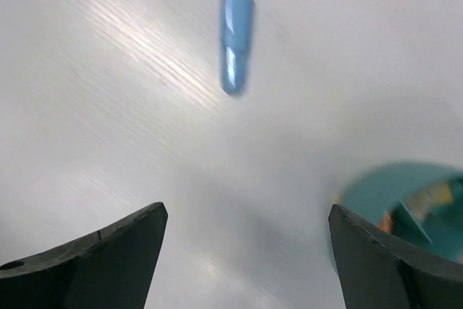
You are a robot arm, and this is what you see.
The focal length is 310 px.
**Lateral shift needed to align the end effector with the round teal plastic organiser cup at (458, 228)? No need to be exact.**
It comes to 155 millimeters to the right.

**Give the along-axis distance from the fingertip plane to the round teal plastic organiser cup at (458, 228). No need to be exact.**
35 millimeters.

